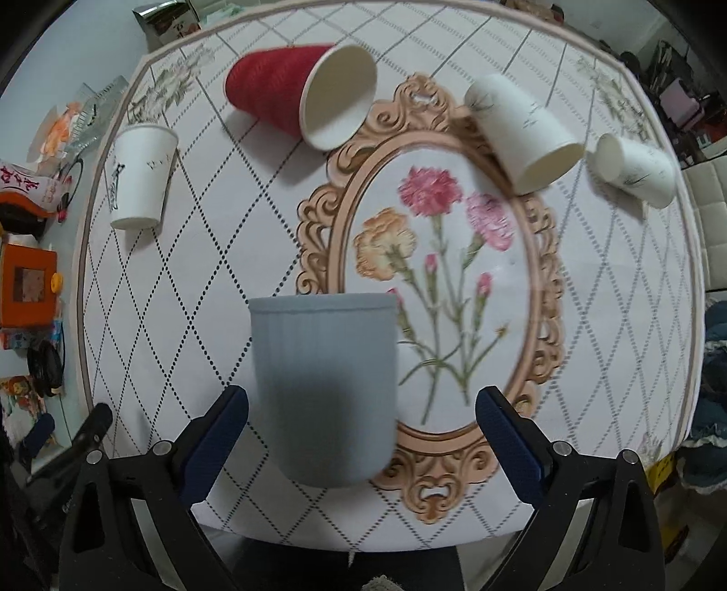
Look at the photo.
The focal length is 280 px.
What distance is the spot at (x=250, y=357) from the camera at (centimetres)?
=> 20.8 centimetres
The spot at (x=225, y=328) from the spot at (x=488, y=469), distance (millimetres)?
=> 252 millimetres
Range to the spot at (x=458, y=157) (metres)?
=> 0.199 metres
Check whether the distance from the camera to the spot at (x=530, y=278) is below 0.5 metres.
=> yes
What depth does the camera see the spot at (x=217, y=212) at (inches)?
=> 8.3 inches
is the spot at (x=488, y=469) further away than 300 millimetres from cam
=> no
